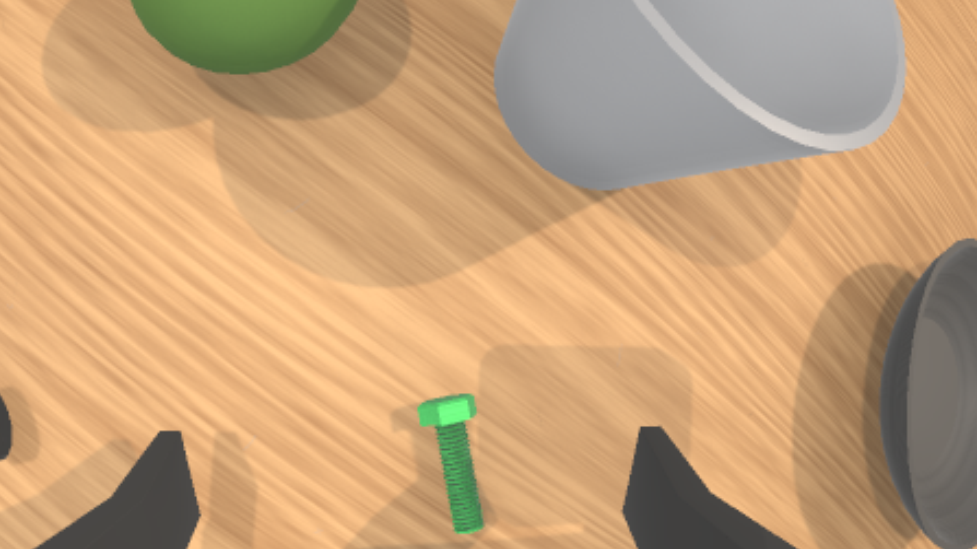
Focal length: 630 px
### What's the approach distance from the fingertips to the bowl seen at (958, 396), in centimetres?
It's 6.5 cm.

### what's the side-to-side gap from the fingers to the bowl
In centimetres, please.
Close to 23.7 cm to the right.

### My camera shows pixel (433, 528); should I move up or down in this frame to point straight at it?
Down from the camera's view.

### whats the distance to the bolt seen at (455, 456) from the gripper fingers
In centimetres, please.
The fingertips are 2.3 cm from the bolt seen at (455, 456).

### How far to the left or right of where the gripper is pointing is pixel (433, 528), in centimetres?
Approximately 0.6 cm to the right.

